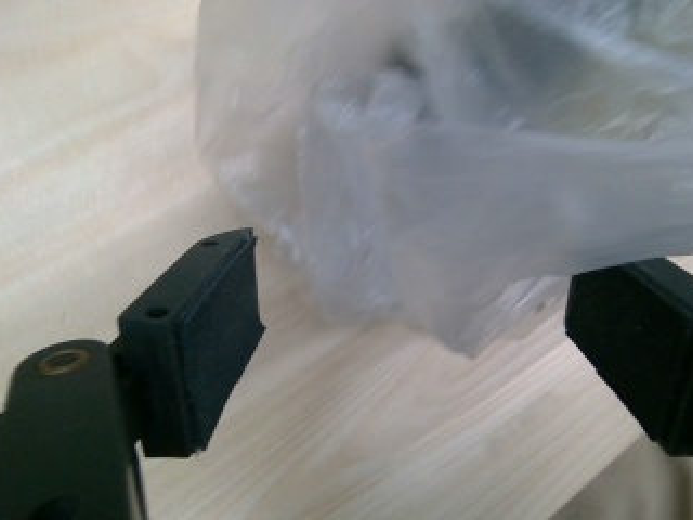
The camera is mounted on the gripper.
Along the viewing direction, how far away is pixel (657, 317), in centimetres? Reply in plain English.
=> 7.6 cm.
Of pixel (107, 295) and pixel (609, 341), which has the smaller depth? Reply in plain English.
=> Pixel (609, 341) is closest.
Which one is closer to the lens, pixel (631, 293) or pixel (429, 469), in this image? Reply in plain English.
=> pixel (631, 293)
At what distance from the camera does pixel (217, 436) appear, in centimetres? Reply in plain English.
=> 17.3 cm or so.
